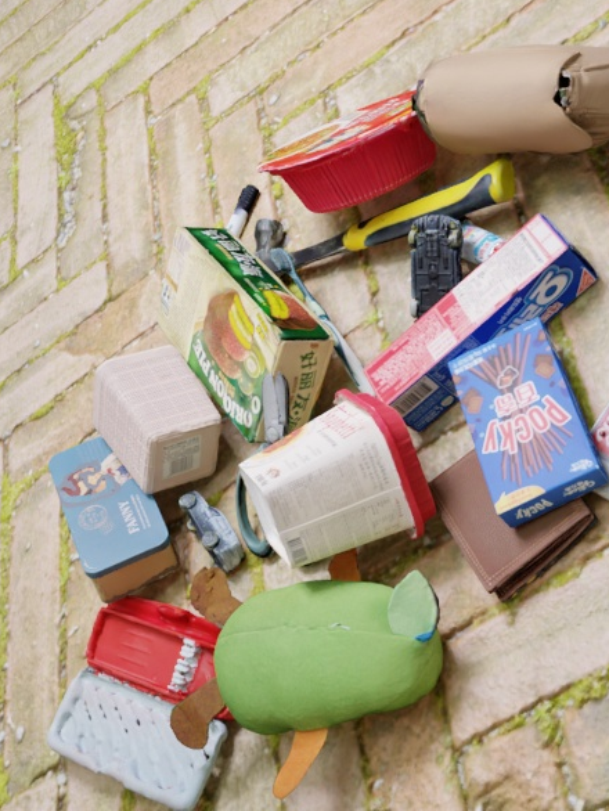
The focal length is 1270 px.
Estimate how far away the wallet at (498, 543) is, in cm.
99.0
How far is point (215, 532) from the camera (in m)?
1.153
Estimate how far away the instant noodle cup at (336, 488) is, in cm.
101.9
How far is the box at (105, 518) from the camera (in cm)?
122.1
